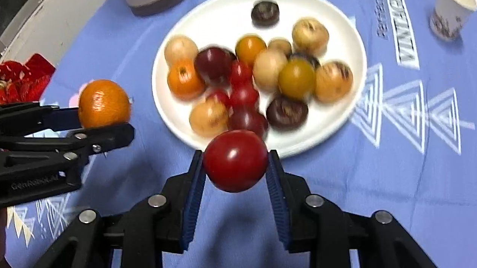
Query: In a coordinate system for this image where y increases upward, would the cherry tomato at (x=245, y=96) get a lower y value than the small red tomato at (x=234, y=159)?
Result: No
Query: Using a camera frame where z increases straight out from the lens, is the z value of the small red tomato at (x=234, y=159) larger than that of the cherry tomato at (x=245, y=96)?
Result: No
